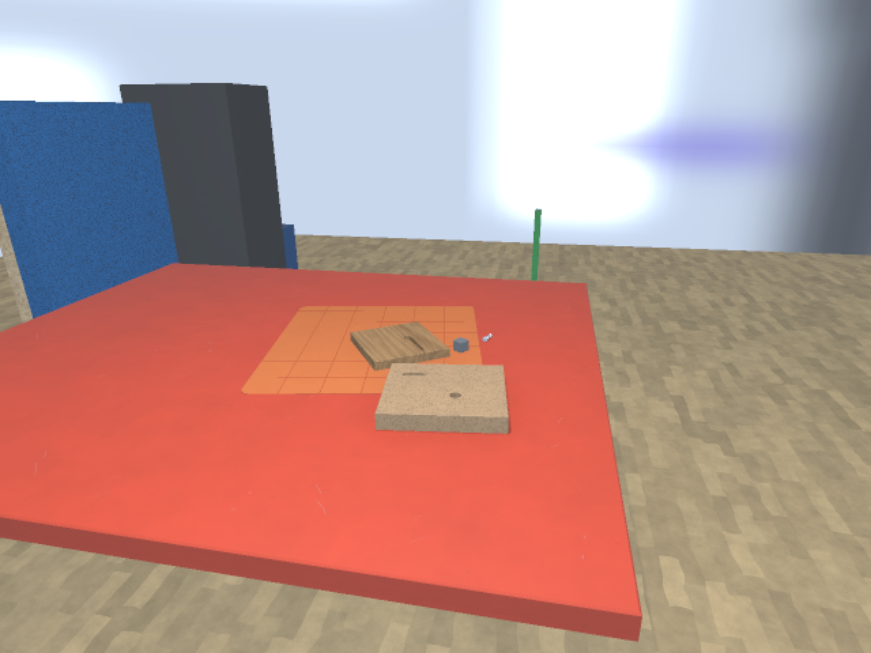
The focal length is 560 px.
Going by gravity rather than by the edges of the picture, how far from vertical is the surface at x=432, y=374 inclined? About 90°
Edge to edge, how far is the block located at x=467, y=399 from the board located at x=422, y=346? About 2.9 centimetres
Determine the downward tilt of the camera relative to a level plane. About 21°
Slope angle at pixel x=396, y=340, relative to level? About 0°
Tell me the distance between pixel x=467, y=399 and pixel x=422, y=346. About 19.0 centimetres
